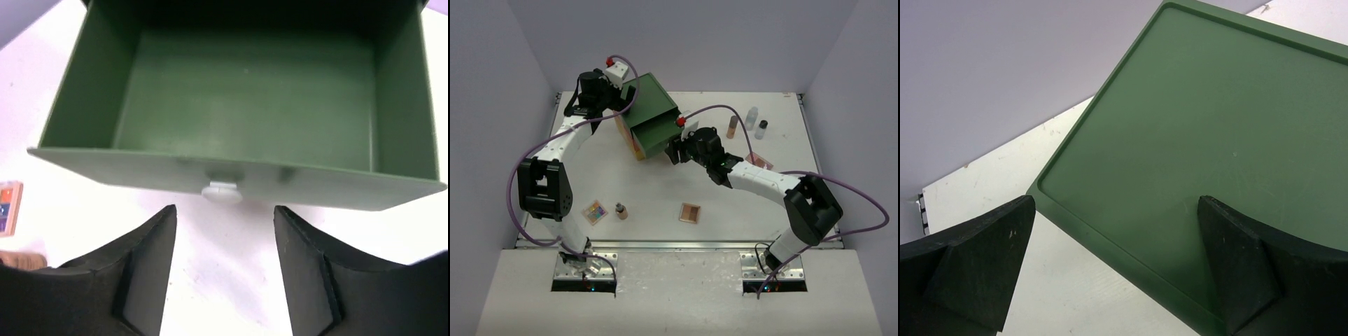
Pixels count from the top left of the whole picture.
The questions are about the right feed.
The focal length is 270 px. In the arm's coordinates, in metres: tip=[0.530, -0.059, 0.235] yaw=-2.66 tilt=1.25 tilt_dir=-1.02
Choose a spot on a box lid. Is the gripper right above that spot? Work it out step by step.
Box lid: pixel (1201, 140)
Going straight down, the gripper lands at: (1121, 207)
Error right in the picture ≈ 0.049 m
Error up in the picture ≈ 0.038 m
Picture right, in the arm's axes = (cos(yaw), sin(yaw)) = (cos(-2.66), sin(-2.66)) = (-0.886, -0.463)
Picture up, in the arm's axes = (-sin(yaw), cos(yaw)) = (0.463, -0.886)
Move = error right · picture right + error up · picture up = 0.049 · (-0.886, -0.463) + 0.038 · (0.463, -0.886) = (-0.026, -0.056) m
Target = tip + move = (0.530, -0.059) + (-0.026, -0.056) = (0.504, -0.115) m
Length of the move = √((-0.026)² + (-0.056)²) = 0.062 m
Lined up (within 0.02 m)? 0.062 ≥ 0.02, so no
